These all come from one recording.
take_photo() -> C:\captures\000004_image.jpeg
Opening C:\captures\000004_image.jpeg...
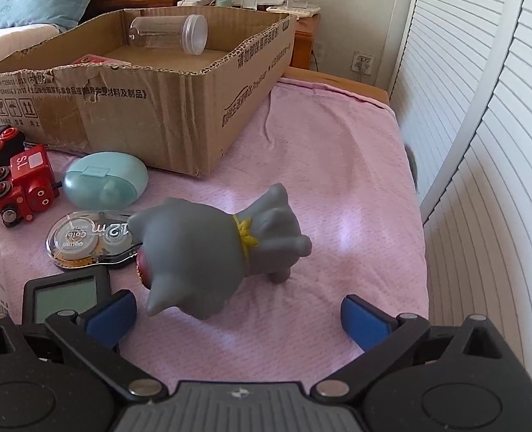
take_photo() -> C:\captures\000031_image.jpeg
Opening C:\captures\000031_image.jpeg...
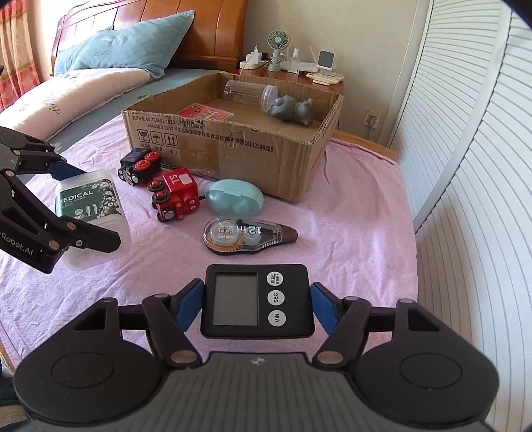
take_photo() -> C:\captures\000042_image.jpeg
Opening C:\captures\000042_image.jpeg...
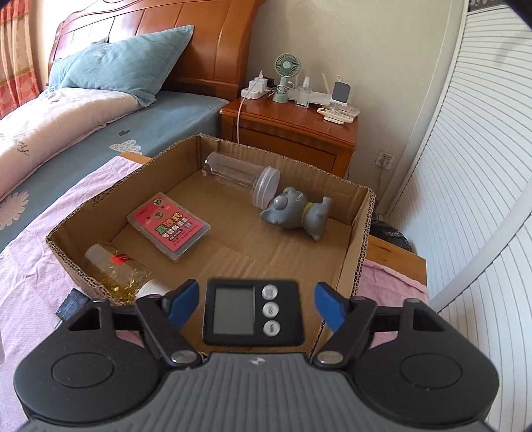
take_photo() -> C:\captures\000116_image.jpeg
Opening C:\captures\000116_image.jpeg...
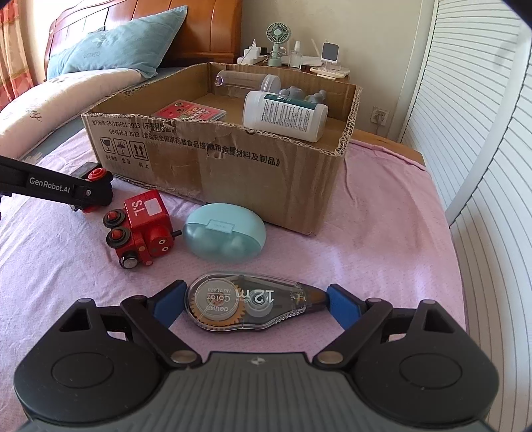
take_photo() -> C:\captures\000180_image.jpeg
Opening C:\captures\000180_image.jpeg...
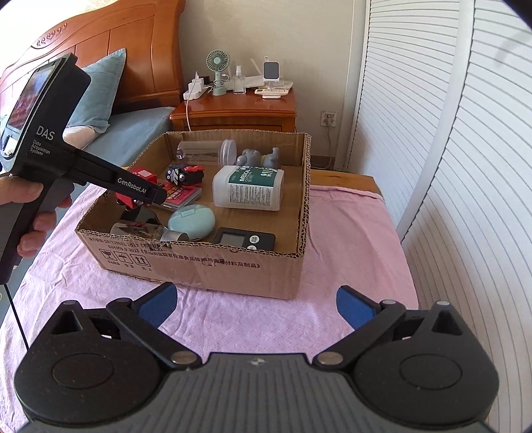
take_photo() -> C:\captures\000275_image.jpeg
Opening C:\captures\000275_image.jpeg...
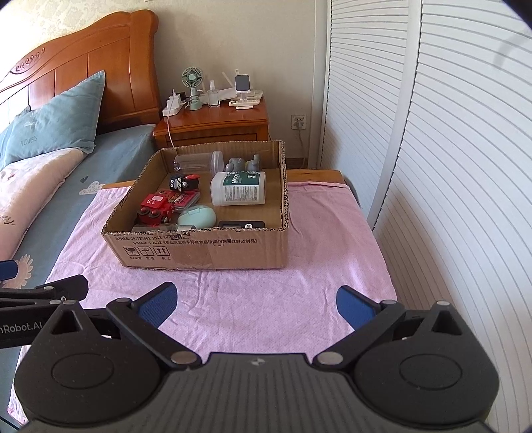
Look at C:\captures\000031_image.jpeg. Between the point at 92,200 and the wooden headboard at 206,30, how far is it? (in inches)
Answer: 46.4 inches
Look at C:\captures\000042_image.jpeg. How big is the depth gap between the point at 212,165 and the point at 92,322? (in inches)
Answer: 9.0 inches
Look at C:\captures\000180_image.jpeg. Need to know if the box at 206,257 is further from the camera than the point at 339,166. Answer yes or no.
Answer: No
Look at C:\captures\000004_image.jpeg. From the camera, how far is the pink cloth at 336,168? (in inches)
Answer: 9.2 inches
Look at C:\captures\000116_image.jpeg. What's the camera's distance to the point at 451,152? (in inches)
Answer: 20.8 inches
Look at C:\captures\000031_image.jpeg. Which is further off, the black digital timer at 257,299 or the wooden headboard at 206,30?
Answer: The wooden headboard
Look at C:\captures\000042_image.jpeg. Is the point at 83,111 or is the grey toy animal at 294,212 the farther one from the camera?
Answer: The point at 83,111
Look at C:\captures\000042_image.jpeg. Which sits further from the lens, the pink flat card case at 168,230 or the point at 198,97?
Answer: The point at 198,97
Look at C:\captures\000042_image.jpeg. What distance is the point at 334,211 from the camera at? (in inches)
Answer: 12.3 inches
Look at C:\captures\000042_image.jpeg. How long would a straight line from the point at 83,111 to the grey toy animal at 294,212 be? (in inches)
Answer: 29.6 inches
